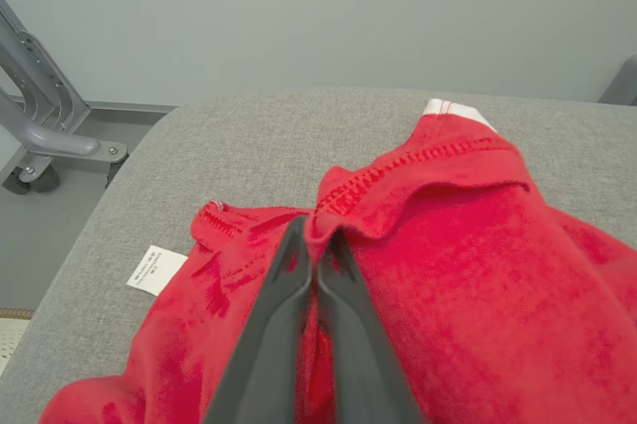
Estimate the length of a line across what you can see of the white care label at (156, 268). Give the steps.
True size ≈ 2.5 cm
Edges: (143, 290), (169, 250)
Size in pixels = √((169 - 143)² + (290 - 250)²) = 48 px
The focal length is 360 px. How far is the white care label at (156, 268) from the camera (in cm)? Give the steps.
Depth = focal length · true size / size in pixels = 360 · 2.5 / 48 = 18.8 cm
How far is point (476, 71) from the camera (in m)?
0.528
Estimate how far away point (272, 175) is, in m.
0.228
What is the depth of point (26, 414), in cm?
17.1
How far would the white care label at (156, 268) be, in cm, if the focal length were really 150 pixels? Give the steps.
Depth = focal length · true size / size in pixels = 150 · 2.5 / 48 = 7.8 cm
